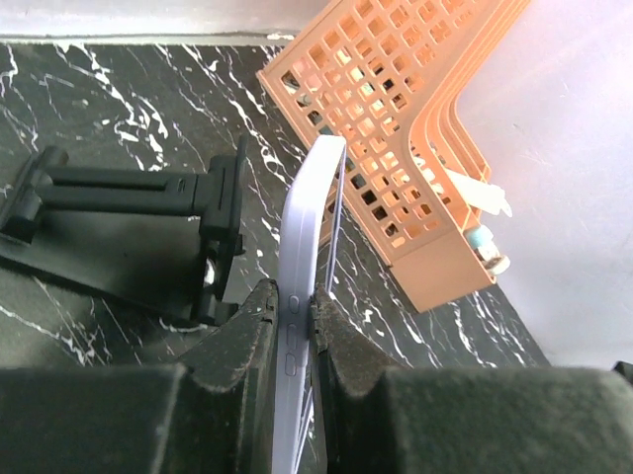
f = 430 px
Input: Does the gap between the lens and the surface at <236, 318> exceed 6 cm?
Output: yes
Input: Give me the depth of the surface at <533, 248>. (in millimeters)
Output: about 744 mm
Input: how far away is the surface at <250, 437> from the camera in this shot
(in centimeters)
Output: about 6.4 cm
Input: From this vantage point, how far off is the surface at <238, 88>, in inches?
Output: about 16.7 in
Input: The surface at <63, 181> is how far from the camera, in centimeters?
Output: about 20.2 cm
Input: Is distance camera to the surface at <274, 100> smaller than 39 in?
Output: yes
